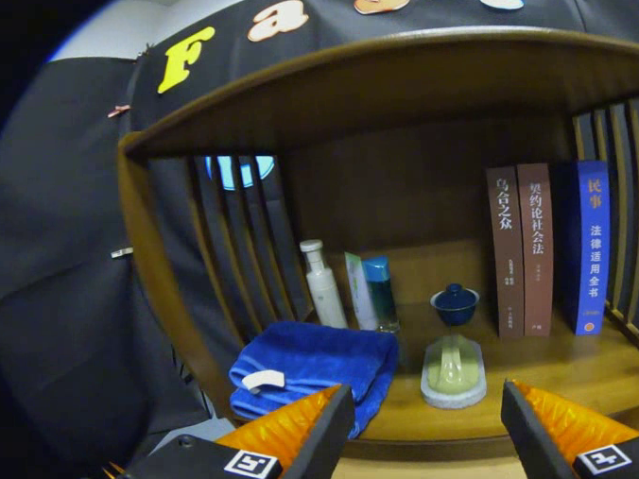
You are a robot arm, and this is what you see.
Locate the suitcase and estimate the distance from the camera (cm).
No suitcase in view, so I can't say.

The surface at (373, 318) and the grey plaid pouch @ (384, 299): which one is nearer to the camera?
I can't see the grey plaid pouch here.

What's the depth of the teal bottle @ (382, 294) in this frame?
46 centimeters

distance camera the surface at (577, 257)
28 centimeters

Is the wooden cabinet @ (422, 84) more than 50 centimeters from where the picture was taken?
No

